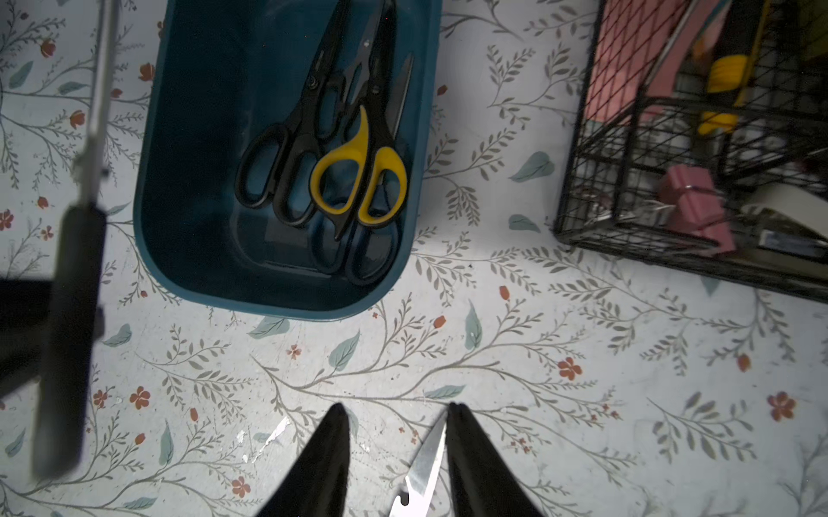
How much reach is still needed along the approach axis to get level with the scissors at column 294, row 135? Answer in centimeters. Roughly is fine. 18cm
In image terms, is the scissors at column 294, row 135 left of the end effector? Yes
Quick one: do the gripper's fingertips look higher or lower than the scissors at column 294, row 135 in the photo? Lower
